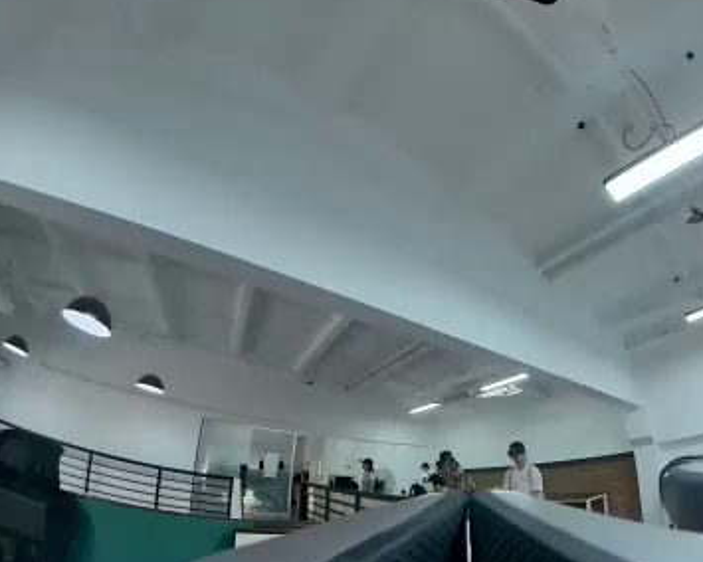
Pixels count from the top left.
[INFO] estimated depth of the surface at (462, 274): 2.27 meters
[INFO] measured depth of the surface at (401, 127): 2.45 meters
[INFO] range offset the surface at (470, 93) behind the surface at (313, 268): 0.40 meters
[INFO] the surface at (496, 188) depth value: 2.58 meters
